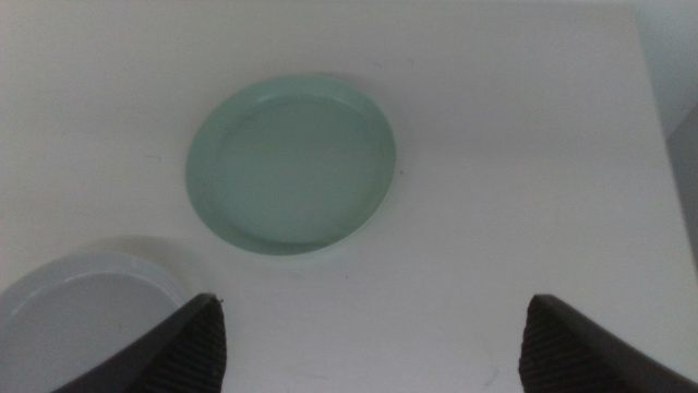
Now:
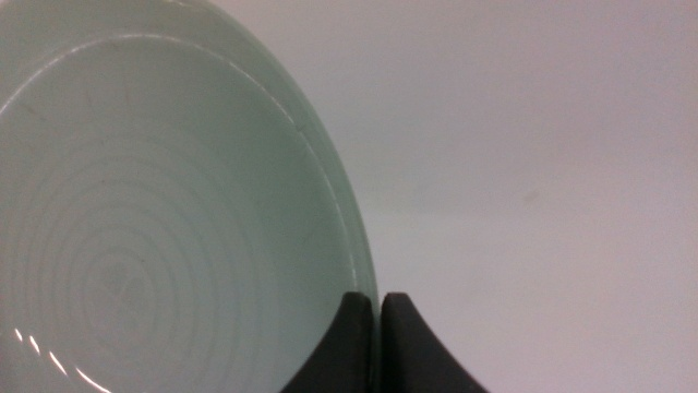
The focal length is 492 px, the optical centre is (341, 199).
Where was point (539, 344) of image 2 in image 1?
[401, 248]
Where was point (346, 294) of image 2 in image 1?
on the gripper
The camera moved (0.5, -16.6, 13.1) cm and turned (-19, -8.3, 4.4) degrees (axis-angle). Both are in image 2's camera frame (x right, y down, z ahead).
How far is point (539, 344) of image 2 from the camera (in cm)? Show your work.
In image 1: (401, 248)
Lens distortion: small
With the camera's turn undone = (401, 248) rotated by (19, 8.3, -4.4) degrees = (475, 73)
Parallax in y = 73 - 344 = -271 px
Pixels from centre = 73 - 199 = -126 px
Depth = (focal length × move down - pixels from centre × move ahead) / parallax = (492 × (-16.6) - (-126) × 13.1) / (-271) = (-8167.2 - (-1650.6)) / (-271) = -6516.6 / (-271) = 24.0 cm
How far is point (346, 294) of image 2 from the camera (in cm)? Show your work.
In image 1: it moves with the camera, so can't triangulate
Depth ≈ 11.8 cm
